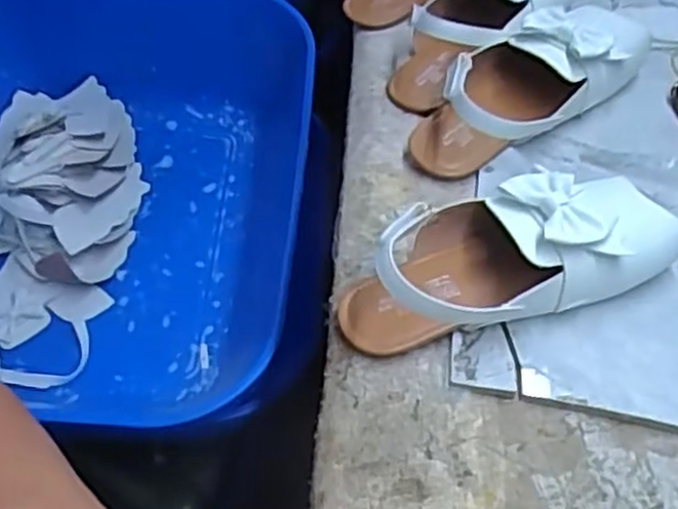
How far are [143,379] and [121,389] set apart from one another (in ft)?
0.085

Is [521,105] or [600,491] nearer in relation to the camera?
[600,491]

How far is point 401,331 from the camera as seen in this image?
0.454 m

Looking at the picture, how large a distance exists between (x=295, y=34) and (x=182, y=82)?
19.0 cm

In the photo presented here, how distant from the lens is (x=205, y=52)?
102.3cm

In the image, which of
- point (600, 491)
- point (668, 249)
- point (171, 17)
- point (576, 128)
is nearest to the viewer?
point (600, 491)

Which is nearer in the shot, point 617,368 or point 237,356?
point 617,368

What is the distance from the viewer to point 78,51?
1035 millimetres

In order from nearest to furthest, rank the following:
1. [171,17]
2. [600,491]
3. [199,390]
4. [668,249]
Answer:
[600,491] < [668,249] < [199,390] < [171,17]

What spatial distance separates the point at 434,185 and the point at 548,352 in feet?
0.515

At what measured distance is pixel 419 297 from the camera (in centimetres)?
40.5

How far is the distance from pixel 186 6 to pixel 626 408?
78.5cm

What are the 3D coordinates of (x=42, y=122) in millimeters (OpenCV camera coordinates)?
(-380, -169, 975)

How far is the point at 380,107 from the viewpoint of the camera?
60.7cm

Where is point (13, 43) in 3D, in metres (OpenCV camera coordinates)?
(-0.436, -0.283, 1.021)

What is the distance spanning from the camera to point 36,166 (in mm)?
913

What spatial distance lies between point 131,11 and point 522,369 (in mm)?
782

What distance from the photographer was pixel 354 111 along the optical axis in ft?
2.003

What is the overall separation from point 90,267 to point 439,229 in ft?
1.858

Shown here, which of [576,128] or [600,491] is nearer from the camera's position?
[600,491]

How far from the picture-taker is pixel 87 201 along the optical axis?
36.92 inches

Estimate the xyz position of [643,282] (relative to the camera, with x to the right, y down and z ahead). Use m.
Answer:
(0.185, 0.017, 0.462)

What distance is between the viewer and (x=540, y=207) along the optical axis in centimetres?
44.2
